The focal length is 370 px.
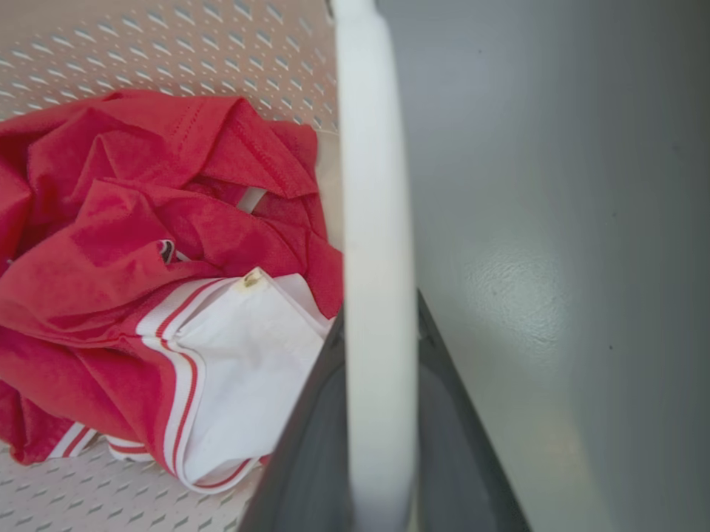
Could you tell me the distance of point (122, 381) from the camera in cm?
17.2

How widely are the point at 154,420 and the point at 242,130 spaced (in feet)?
0.486

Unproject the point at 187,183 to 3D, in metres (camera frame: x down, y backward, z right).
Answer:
(-0.041, -0.183, -0.083)

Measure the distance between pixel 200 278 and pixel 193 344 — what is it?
0.034 m

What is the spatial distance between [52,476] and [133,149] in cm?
17.8

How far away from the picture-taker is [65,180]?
0.570ft

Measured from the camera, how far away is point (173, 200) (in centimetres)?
17.0

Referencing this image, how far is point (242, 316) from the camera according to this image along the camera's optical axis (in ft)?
0.539

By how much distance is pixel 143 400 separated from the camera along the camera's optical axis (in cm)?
17.3

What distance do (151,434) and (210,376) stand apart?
0.148 feet

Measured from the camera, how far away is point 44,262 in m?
0.144

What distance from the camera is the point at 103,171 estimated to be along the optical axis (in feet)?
0.559

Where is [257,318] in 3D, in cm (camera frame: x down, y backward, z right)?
(2.4, -16.6, -4.4)

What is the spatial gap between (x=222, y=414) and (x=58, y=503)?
0.100m

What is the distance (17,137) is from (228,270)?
0.116 meters

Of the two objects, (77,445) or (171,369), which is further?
(77,445)

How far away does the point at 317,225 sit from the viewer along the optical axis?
21.2cm

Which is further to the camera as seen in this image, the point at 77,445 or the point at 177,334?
the point at 77,445

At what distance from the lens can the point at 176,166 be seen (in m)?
0.178

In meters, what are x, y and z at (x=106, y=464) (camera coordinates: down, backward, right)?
(0.108, -0.196, -0.135)
